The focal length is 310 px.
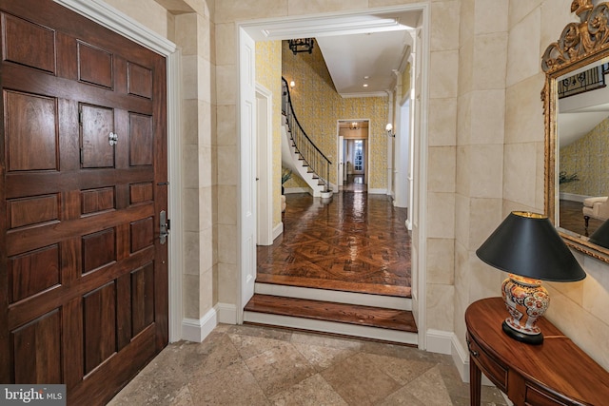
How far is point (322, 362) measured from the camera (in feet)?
7.59

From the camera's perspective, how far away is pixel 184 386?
6.76 ft

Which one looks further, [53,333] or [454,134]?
[454,134]

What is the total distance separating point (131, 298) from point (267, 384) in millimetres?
1084

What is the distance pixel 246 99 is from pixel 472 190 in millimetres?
2009

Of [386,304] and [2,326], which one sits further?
[386,304]

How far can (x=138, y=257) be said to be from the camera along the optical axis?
2.15 metres

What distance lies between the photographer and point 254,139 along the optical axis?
11.0 ft

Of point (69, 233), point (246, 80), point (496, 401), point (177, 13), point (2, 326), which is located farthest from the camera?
point (246, 80)

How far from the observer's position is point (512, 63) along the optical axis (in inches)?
75.2

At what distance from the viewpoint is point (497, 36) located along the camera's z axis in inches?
77.3

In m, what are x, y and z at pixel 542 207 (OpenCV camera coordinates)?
(1.24, 0.02, 1.62)

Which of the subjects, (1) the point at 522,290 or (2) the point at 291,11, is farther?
(2) the point at 291,11

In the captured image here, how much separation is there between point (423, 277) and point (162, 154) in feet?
7.18

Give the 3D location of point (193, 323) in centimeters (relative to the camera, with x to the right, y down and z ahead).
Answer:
(-90, 98, 254)

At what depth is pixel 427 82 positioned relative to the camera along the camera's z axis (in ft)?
7.50

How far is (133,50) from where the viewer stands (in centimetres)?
203

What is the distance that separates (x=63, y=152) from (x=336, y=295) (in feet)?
7.65

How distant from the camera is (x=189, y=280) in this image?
2543 millimetres

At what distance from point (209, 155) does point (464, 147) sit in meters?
1.95

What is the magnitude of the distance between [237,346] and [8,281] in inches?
62.2

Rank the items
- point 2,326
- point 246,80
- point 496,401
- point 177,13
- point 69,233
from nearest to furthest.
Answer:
point 2,326 < point 69,233 < point 496,401 < point 177,13 < point 246,80

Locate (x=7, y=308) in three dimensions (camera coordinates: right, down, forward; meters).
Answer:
(-1.30, 0.46, 1.37)
